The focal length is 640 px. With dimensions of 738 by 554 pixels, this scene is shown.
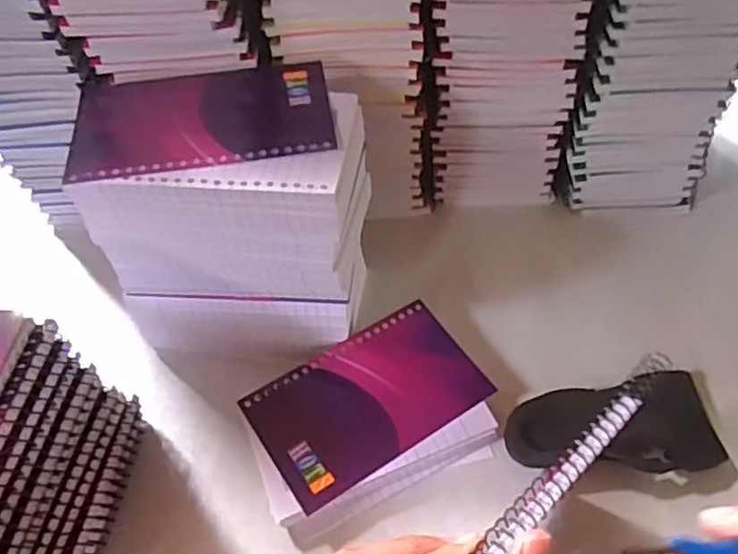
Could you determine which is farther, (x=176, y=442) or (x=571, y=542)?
(x=176, y=442)

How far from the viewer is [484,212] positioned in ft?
1.602

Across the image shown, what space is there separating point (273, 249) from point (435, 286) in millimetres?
152

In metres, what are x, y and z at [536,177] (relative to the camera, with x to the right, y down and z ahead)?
(0.123, -0.073, 0.473)

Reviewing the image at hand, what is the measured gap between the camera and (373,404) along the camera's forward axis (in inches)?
14.62

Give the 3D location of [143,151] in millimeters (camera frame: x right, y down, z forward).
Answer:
(-137, -76, 408)

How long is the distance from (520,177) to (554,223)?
43 mm

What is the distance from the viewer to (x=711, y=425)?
36.7 centimetres

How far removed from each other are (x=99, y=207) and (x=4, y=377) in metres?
0.090

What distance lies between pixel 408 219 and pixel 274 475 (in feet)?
0.722

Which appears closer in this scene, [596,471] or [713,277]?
[596,471]

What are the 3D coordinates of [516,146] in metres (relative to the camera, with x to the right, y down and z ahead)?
(0.104, -0.091, 0.454)

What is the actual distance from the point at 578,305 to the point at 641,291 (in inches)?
1.85

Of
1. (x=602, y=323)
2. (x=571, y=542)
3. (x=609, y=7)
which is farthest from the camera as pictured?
(x=602, y=323)

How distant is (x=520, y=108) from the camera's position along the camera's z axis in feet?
1.395

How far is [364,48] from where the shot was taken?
38.2cm

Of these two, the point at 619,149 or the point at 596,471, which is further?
the point at 619,149

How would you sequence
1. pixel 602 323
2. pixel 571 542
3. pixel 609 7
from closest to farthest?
1. pixel 571 542
2. pixel 609 7
3. pixel 602 323

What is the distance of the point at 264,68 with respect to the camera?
0.385 metres

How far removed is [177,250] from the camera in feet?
1.125

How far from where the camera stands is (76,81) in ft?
1.310

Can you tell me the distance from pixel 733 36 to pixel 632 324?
180 mm

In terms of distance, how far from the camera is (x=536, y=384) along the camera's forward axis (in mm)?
391
